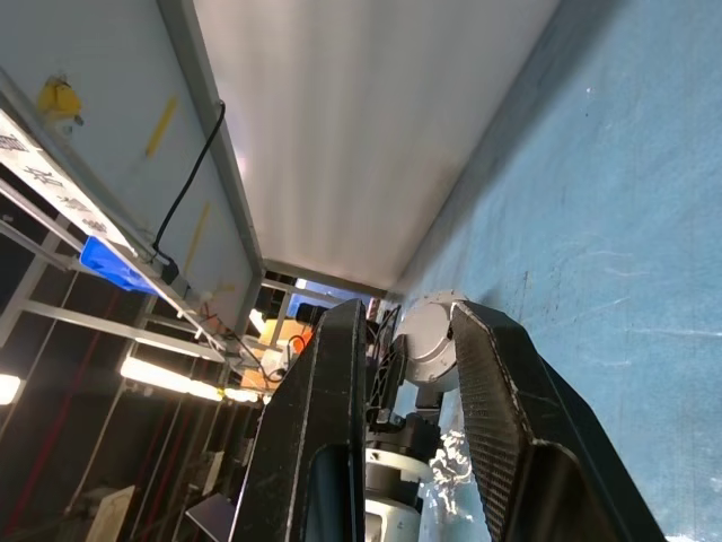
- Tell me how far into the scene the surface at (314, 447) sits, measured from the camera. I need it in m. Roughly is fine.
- 0.06 meters
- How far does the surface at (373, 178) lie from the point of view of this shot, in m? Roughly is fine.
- 0.89 meters
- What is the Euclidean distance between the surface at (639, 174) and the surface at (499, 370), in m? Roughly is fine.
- 0.21 meters
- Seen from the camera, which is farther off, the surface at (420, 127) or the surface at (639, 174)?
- the surface at (420, 127)
